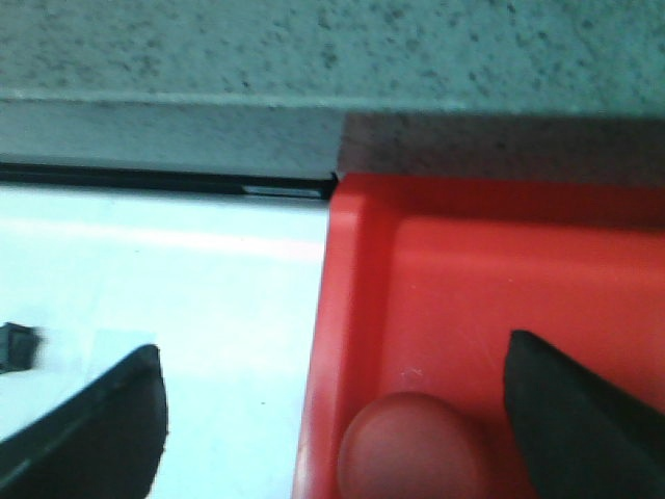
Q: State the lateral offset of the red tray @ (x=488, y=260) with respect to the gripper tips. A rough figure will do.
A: right 64 mm
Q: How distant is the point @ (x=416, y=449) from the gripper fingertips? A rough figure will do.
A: 31 mm
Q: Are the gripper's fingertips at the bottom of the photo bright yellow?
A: No, they're black.
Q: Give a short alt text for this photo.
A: Gripper over a red tray and white surface
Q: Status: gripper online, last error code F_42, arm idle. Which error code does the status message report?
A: The status message reports error code F_42.
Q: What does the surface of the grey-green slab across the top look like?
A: It is speckled with small dark spots, like stone.
